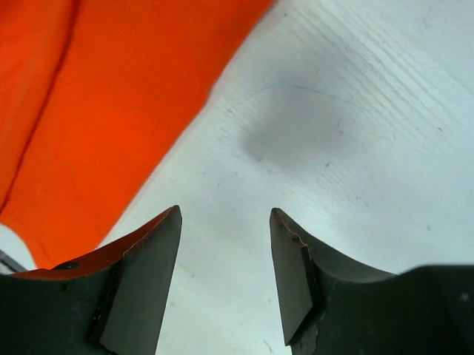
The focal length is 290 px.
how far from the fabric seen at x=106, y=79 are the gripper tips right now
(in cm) Roughly 14.4 cm.
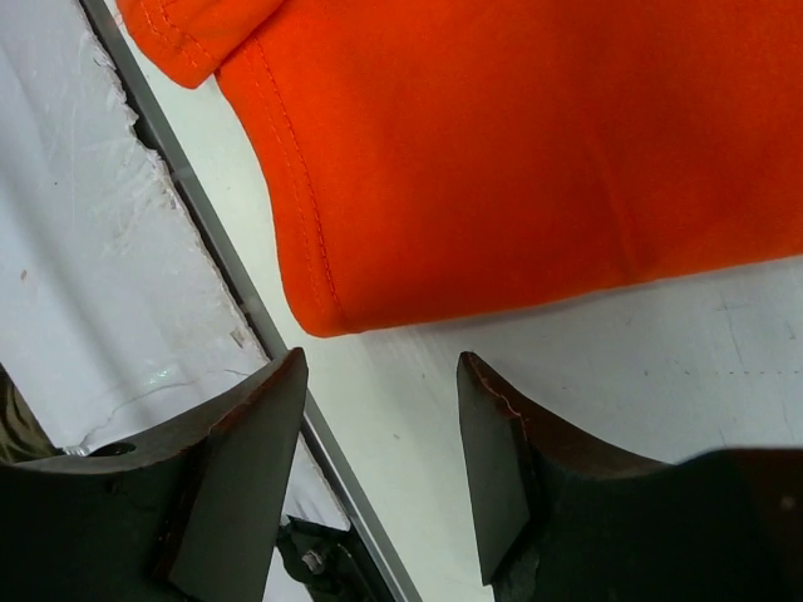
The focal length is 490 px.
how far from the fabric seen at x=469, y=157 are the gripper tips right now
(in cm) Roughly 6.5 cm.
